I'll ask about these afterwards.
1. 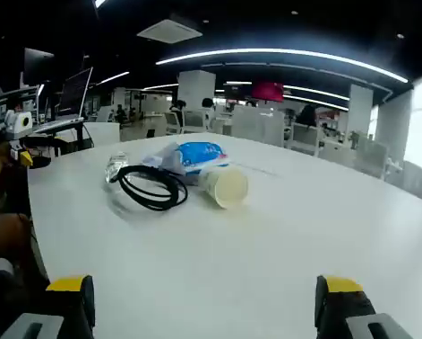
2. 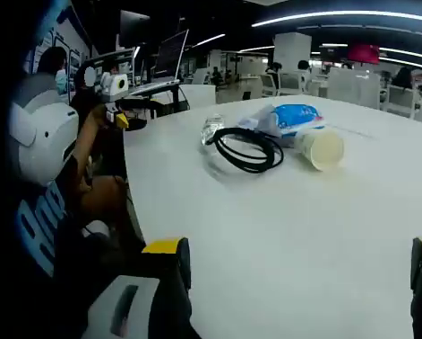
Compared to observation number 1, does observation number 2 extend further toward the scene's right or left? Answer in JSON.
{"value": "left"}
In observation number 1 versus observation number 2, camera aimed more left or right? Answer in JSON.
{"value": "right"}
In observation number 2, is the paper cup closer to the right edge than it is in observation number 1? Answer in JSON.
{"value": "yes"}
